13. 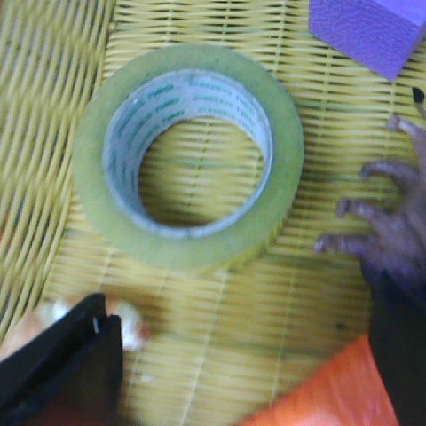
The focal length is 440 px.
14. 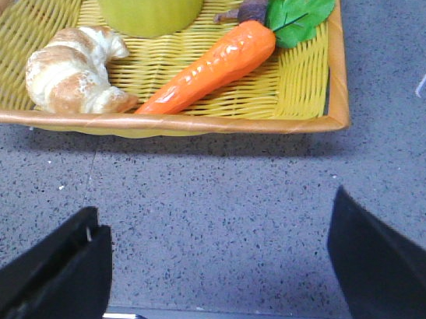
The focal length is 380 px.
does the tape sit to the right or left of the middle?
left
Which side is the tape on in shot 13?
right
